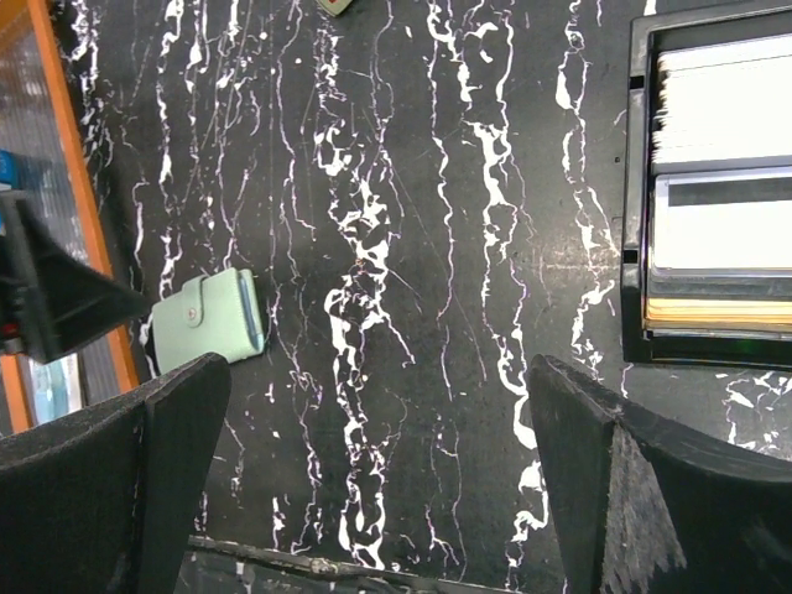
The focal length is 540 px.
fingertip proximity the credit cards located at 754,222 or the black tray located at 636,186 = The black tray
